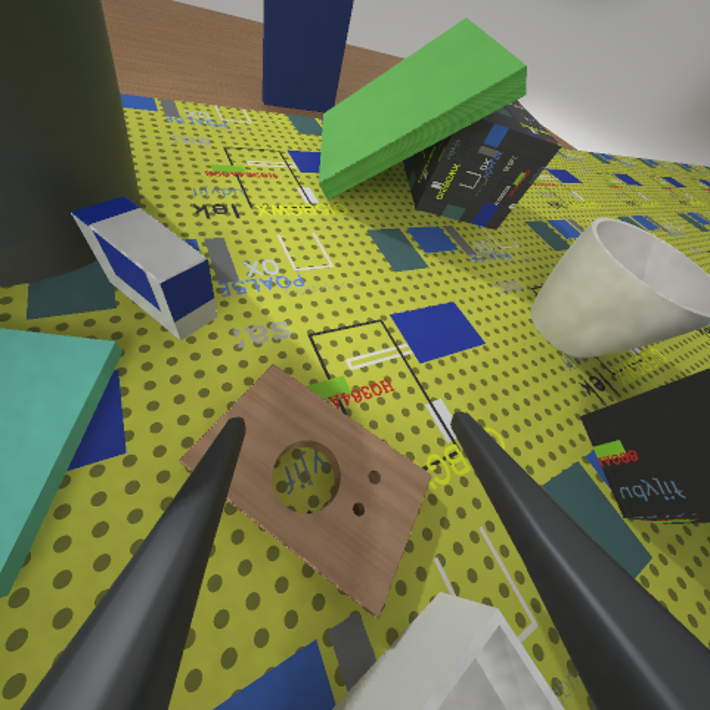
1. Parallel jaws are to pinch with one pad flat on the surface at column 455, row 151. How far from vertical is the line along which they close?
90 deg.
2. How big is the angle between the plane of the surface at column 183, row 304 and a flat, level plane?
90 deg.
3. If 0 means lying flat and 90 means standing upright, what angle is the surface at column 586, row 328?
75 deg.
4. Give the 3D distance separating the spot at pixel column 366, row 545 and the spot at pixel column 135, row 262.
146 millimeters.
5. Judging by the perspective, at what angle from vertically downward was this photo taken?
37 deg.
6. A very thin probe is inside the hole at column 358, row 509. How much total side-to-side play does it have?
5 millimeters.
